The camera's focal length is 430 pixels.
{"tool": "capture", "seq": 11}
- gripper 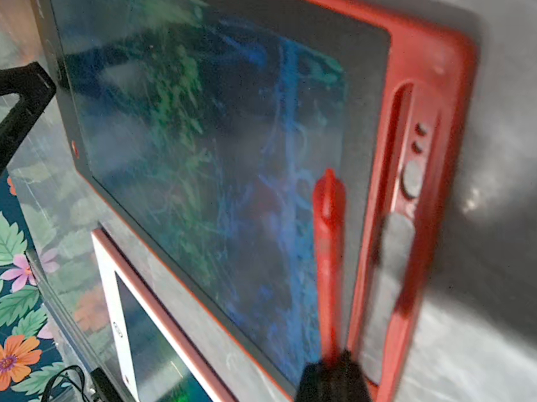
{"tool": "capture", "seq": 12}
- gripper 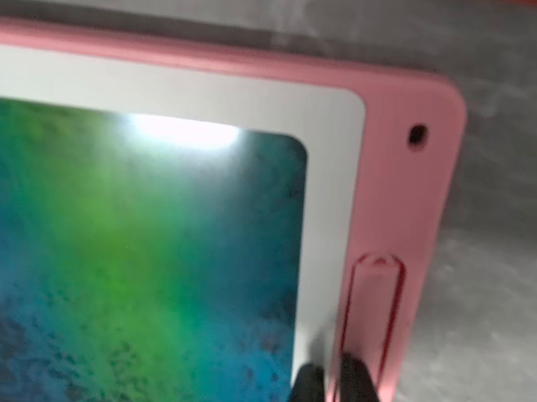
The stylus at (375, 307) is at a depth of 92 mm.
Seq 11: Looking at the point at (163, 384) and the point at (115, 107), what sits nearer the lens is the point at (115, 107).
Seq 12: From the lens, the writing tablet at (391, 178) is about 74 mm away.
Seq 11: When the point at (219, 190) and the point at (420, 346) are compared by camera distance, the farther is the point at (219, 190).
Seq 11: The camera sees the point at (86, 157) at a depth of 234 mm.
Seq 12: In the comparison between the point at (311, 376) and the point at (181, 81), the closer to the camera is the point at (181, 81).
